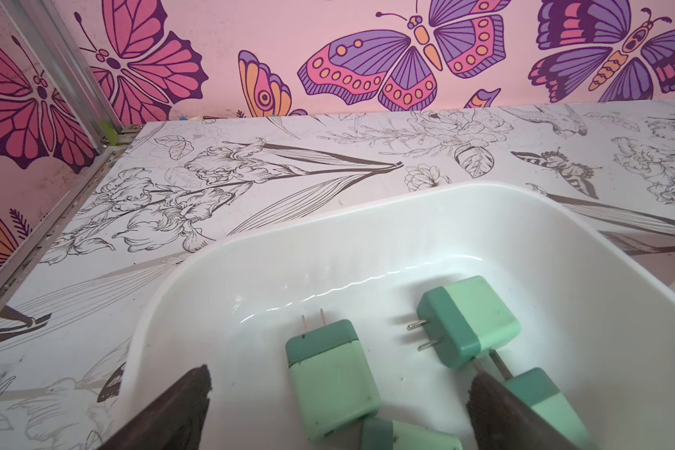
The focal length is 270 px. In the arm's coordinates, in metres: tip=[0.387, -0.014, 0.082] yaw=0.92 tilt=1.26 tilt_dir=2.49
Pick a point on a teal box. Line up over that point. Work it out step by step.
Teal box: pixel (333, 379)
Going straight down, the gripper lands at: (340, 421)
Gap right in the picture ≈ -0.004 m
Gap up in the picture ≈ 0.017 m
Picture right, in the arm's axes = (cos(yaw), sin(yaw)) = (cos(0.92), sin(0.92)) = (0.606, 0.796)
Picture up, in the arm's axes = (-sin(yaw), cos(yaw)) = (-0.796, 0.606)
Move = gap right × picture right + gap up × picture up = -0.004 × (0.606, 0.796) + 0.017 × (-0.796, 0.606) = (-0.016, 0.007) m
Goal = tip + move = (0.387, -0.014) + (-0.016, 0.007) = (0.371, -0.007) m
Length of the move = √((-0.016)² + 0.007²) = 0.017 m
Already lined up (within 0.02 m)? 0.017 < 0.02, so yes
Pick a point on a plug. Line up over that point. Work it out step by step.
Plug: pixel (401, 449)
Going straight down, the gripper lands at: (340, 421)
Gap right in the picture ≈ 0.027 m
Gap up in the picture ≈ -0.011 m
Picture right, in the arm's axes = (cos(yaw), sin(yaw)) = (cos(0.92), sin(0.92)) = (0.606, 0.796)
Picture up, in the arm's axes = (-sin(yaw), cos(yaw)) = (-0.796, 0.606)
Move = gap right × picture right + gap up × picture up = 0.027 × (0.606, 0.796) + (-0.011) × (-0.796, 0.606) = (0.025, 0.015) m
Goal = tip + move = (0.387, -0.014) + (0.025, 0.015) = (0.412, 0.001) m
Length of the move = √(0.025² + 0.015²) = 0.029 m
Already lined up (within 0.02 m)? 0.029 ≥ 0.02, so no
